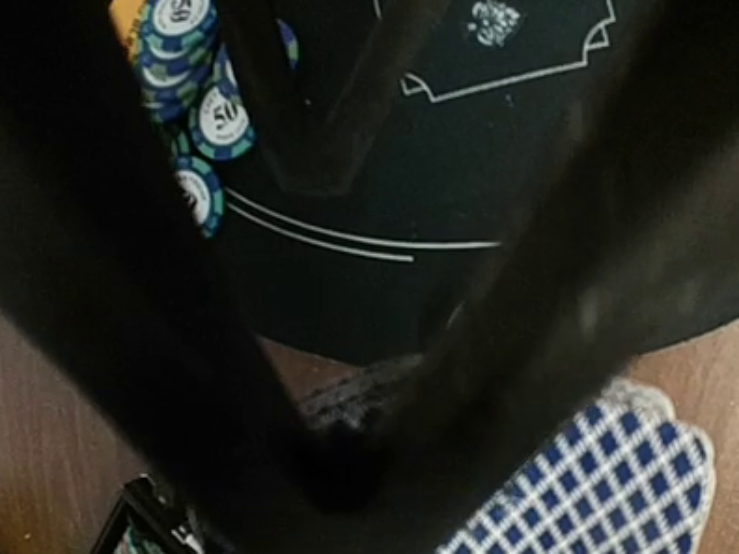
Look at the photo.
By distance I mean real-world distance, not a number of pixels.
* **Distance (point (23, 387), point (224, 118)):** 9 inches
* **point (157, 444) distance from point (284, 319):** 9 inches
* **camera-to-point (390, 176) distance:** 9 inches
* **point (426, 109) depth from viewpoint:** 9 inches
* **lens-to-point (389, 34) distance:** 5 inches
* **depth to point (224, 118):** 10 inches
